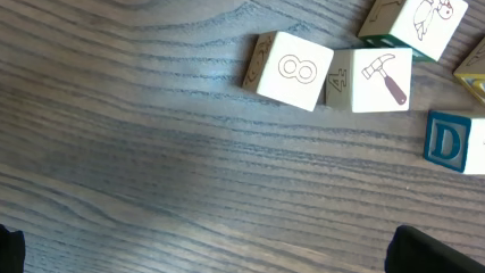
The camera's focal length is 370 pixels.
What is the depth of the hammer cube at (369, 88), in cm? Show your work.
Physical size ≈ 2.9 cm
Edges: (369, 49), (369, 112)
Size in pixels = 112 - 49 = 63 px
Depth = focal length × physical size / size in pixels = 370 × 2.9 / 63 = 17.0 cm
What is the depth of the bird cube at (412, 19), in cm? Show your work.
Physical size ≈ 3.9 cm
Edges: (377, 0), (449, 39)
Size in pixels = √((449 - 377)² + (39 - 0)²) = 82 px
Depth = focal length × physical size / size in pixels = 370 × 3.9 / 82 = 17.6 cm
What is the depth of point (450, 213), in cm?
22.4
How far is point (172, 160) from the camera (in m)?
0.20
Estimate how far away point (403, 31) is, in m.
0.17
